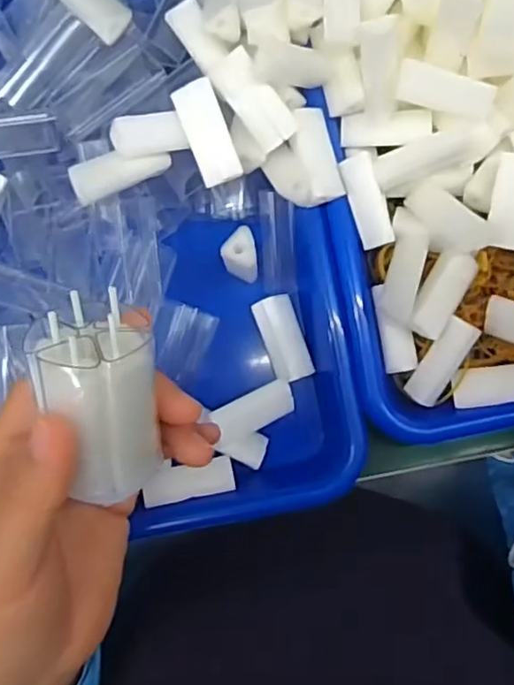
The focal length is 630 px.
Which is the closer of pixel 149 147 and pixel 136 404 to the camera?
pixel 136 404

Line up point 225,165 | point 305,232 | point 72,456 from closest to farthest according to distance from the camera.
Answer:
1. point 72,456
2. point 225,165
3. point 305,232

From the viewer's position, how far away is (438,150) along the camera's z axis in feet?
1.003

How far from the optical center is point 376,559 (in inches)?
12.73

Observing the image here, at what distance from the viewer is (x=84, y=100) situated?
31.7 centimetres

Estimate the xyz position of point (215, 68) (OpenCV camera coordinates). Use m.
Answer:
(-0.019, -0.126, 0.292)

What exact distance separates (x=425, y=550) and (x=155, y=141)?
0.250m

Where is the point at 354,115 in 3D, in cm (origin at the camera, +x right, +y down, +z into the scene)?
(4.9, -11.4, 31.5)

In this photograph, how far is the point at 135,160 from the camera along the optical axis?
296 mm

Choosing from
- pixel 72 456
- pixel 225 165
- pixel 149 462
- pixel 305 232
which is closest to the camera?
pixel 72 456

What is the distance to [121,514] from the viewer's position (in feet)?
0.899

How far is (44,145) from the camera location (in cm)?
31.4

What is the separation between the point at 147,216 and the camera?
321mm

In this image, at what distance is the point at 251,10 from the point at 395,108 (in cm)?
8.6

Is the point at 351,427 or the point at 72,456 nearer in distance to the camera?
the point at 72,456

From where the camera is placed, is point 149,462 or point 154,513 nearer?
point 149,462

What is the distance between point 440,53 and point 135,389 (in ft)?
0.702

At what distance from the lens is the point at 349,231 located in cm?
31.5

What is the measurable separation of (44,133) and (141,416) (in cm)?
17.2

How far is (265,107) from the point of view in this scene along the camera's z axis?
0.971ft

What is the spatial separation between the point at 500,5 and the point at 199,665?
1.011ft

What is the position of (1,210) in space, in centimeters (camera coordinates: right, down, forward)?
(-12.1, -6.3, 30.6)

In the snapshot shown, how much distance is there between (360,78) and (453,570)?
9.65 inches
